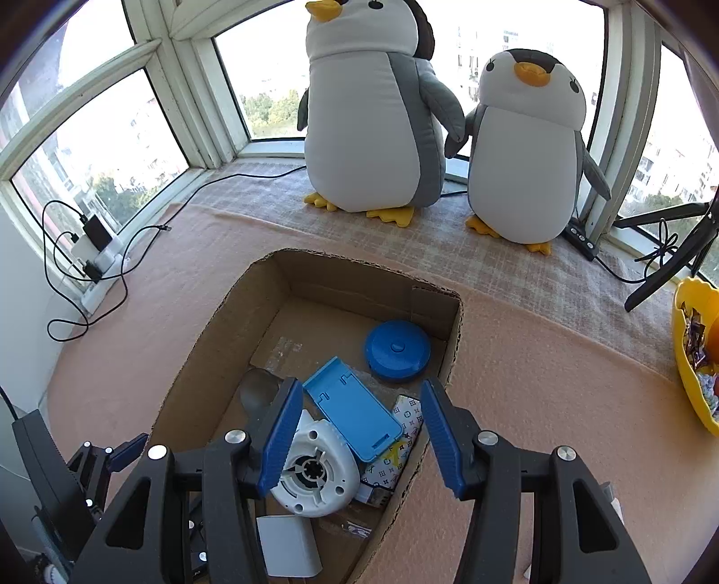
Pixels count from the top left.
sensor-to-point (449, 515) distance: 14.8 centimetres
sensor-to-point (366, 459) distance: 16.2 centimetres
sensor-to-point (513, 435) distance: 17.1 centimetres
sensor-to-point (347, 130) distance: 24.3 centimetres
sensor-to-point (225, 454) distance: 6.6 centimetres
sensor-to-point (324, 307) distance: 25.1 centimetres
